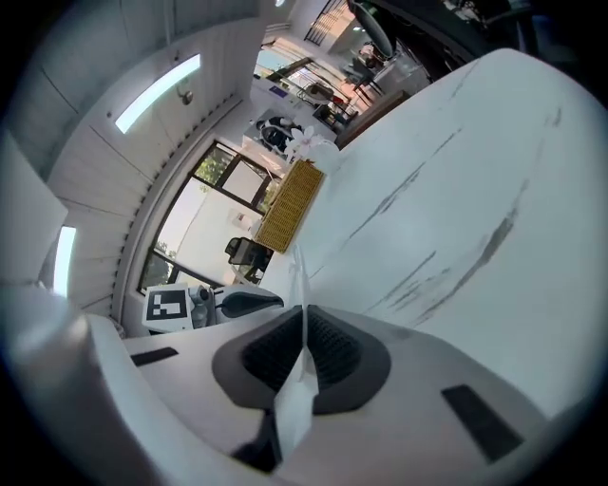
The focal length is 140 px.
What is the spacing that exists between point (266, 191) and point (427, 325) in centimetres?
330.5

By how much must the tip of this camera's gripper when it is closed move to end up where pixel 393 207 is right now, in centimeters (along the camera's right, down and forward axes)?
(10.4, -8.8, 3.9)

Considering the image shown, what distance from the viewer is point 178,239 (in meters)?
2.274

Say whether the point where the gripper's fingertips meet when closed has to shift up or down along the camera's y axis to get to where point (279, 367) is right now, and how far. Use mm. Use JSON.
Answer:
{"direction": "down", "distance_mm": 31}

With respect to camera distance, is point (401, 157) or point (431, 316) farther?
point (401, 157)

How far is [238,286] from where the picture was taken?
235mm

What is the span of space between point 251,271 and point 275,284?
1.878m

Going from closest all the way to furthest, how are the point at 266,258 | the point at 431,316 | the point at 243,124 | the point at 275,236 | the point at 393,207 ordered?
the point at 431,316, the point at 393,207, the point at 275,236, the point at 266,258, the point at 243,124

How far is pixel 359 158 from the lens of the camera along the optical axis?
0.904ft

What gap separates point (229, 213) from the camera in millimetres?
2356

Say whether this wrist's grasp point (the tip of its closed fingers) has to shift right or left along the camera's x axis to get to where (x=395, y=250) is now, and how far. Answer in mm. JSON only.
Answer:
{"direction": "right", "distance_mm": 90}

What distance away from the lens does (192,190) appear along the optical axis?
94.14 inches

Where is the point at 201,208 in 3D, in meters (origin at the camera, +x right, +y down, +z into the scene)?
(-2.090, -0.602, 2.464)

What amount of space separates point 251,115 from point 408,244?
3884 millimetres

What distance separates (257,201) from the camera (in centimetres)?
295.3

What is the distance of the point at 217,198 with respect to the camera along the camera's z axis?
101.62 inches

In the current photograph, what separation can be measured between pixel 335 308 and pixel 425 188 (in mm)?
160

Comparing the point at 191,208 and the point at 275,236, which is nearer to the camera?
the point at 275,236

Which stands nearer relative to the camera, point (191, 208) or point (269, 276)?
point (269, 276)

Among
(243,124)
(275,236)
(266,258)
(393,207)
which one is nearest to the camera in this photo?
(393,207)

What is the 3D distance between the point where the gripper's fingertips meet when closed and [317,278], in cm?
10.8

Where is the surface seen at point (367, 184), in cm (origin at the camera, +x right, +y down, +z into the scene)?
(9.5, -8.6, 21.1)

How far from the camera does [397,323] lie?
0.294ft

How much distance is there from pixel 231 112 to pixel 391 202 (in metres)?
3.938

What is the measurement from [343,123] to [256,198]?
281.8 cm

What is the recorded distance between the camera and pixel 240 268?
2.059 m

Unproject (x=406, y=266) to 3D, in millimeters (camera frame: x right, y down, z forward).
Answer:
(84, 23, 107)
